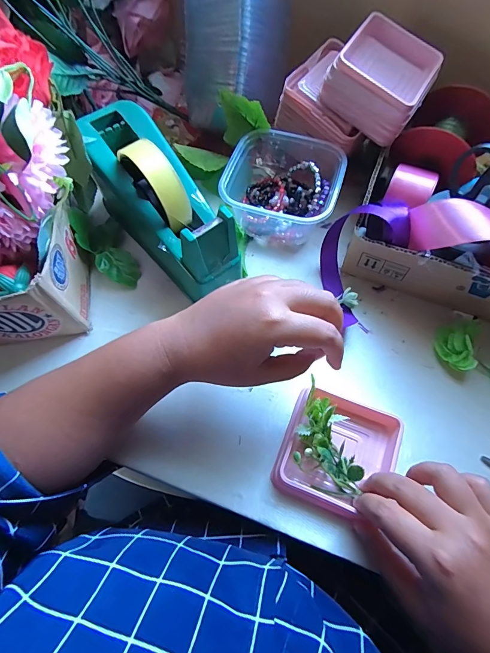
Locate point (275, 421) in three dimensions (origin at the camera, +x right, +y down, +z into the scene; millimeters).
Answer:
(27, 86, 316)

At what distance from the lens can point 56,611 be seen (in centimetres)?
19.4

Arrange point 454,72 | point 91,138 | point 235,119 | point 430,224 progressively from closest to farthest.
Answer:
point 430,224 < point 91,138 < point 235,119 < point 454,72

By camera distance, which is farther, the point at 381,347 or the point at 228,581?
the point at 381,347

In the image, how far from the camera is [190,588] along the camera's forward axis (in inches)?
8.47

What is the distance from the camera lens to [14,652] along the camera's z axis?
0.17 meters

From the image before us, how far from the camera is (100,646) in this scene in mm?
186

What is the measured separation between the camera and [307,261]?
0.39m

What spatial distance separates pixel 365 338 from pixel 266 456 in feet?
0.49

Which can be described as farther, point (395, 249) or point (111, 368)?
point (395, 249)

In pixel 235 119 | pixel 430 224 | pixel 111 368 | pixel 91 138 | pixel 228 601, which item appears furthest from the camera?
pixel 235 119

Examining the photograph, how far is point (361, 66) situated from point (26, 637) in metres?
0.51

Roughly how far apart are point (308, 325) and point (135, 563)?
0.19 metres

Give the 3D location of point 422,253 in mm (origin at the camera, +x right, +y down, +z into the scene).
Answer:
(159, -66, 316)

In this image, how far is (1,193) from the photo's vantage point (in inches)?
10.55

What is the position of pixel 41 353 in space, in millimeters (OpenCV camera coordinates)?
(-207, 27, 358)

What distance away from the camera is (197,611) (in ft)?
0.67

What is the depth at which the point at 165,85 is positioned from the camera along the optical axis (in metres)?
0.49

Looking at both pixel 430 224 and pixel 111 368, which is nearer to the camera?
pixel 111 368

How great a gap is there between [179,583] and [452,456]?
0.778 ft

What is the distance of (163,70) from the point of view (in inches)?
19.50

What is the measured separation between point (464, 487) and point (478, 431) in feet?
0.31

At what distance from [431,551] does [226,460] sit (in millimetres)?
160
